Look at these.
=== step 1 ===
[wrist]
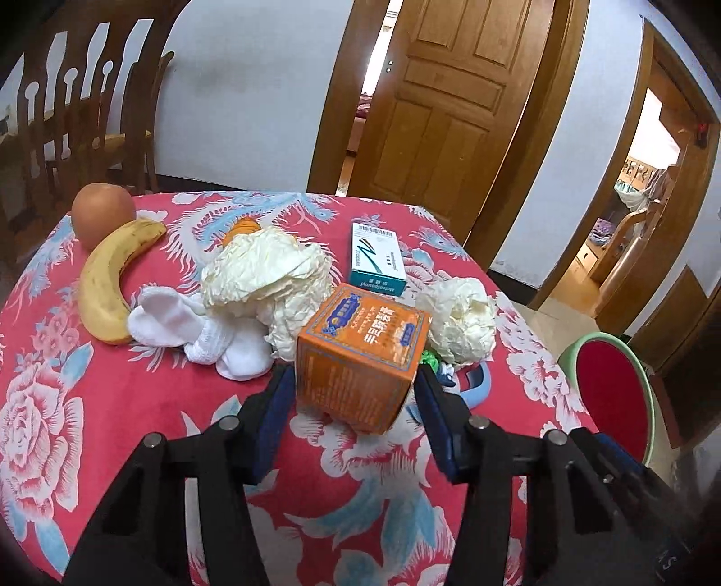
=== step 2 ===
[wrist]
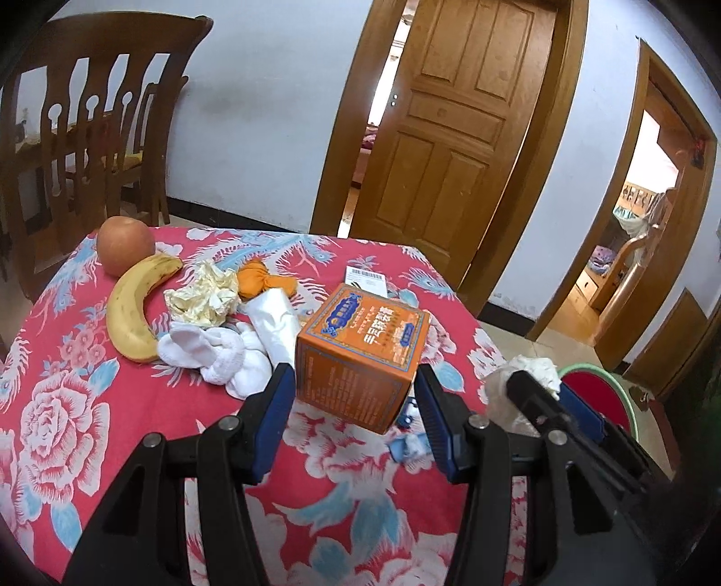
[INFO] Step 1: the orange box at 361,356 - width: 45 millimetres
